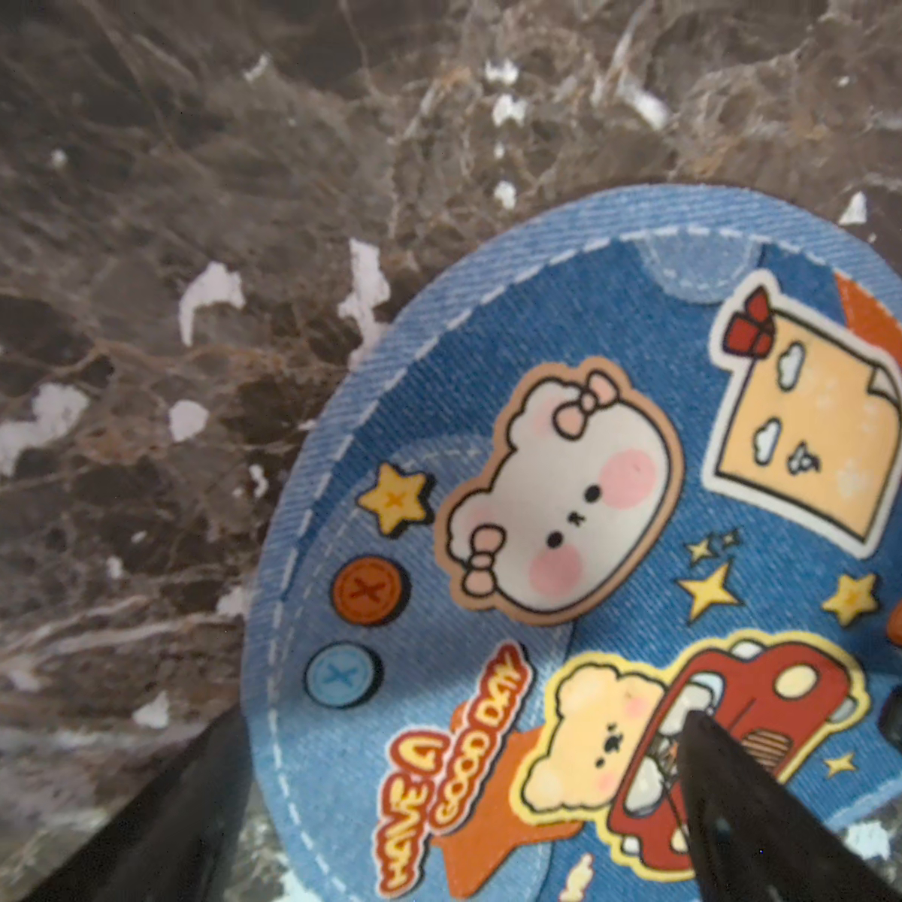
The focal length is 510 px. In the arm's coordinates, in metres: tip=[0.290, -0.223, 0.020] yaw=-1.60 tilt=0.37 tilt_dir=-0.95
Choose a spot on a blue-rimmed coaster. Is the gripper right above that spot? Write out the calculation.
Blue-rimmed coaster: at (577, 485)
Going straight down, the gripper lands at: (455, 710)
Error right in the picture ≈ 0.024 m
Error up in the picture ≈ 0.042 m
Picture right, in the arm's axes = (cos(yaw), sin(yaw)) = (cos(-1.60), sin(-1.60)) = (-0.029, -1.000)
Picture up, in the arm's axes = (-sin(yaw), cos(yaw)) = (1.000, -0.029)
Move = error right × picture right + error up × picture up = 0.024 × (-0.029, -1.000) + 0.042 × (1.000, -0.029) = (0.041, -0.025) m
Target = tip + move = (0.290, -0.223) + (0.041, -0.025) = (0.331, -0.248) m
Distance to move = √(0.041² + (-0.025)²) = 0.048 m
Lined up (within 0.02 m)? 0.048 ≥ 0.02, so no
